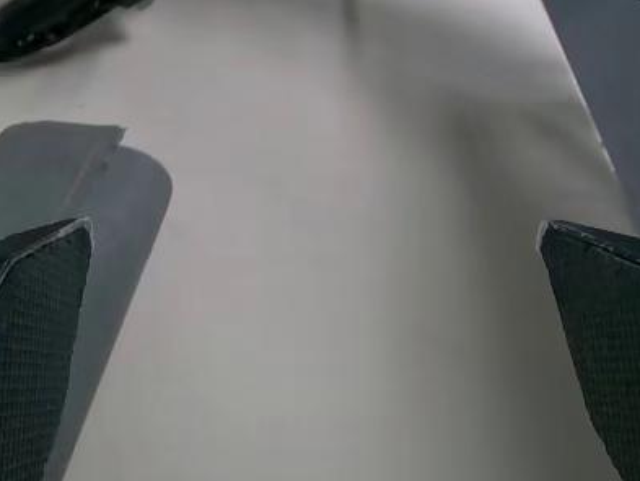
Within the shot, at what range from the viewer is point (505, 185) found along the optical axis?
0.251m

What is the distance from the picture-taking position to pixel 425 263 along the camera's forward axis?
222 millimetres

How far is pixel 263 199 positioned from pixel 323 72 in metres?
0.084

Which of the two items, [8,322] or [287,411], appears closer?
[8,322]

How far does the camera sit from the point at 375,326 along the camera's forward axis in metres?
0.203

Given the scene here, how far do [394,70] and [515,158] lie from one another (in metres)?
0.069

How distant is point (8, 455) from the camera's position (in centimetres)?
6.9

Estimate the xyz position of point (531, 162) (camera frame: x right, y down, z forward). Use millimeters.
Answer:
(84, -32, 262)

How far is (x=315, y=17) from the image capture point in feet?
1.034

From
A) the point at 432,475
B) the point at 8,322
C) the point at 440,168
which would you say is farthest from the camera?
the point at 440,168

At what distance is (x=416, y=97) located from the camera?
282 mm

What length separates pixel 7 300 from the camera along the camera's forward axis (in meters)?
0.070

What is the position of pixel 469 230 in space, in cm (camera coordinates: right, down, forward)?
(5.2, -0.4, 23.3)

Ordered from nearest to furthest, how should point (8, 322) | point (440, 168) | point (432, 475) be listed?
point (8, 322) → point (432, 475) → point (440, 168)

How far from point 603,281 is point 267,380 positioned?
118mm

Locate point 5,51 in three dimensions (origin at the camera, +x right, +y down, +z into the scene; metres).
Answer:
(-0.139, -0.083, 0.265)

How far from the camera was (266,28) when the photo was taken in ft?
0.999

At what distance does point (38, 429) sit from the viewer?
0.078m

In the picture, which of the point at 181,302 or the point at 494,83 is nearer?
the point at 181,302

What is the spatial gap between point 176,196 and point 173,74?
0.075m

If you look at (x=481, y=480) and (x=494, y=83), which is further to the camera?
(x=494, y=83)

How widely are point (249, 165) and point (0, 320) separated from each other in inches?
7.01

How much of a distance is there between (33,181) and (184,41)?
11.0cm
